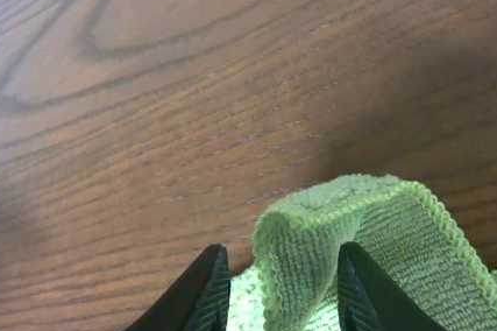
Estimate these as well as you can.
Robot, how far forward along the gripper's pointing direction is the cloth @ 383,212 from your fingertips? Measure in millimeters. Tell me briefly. Approximately 24 mm.
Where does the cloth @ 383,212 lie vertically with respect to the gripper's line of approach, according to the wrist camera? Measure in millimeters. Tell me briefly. 1 mm up in the tool frame.
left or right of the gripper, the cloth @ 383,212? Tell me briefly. Right for the cloth @ 383,212.
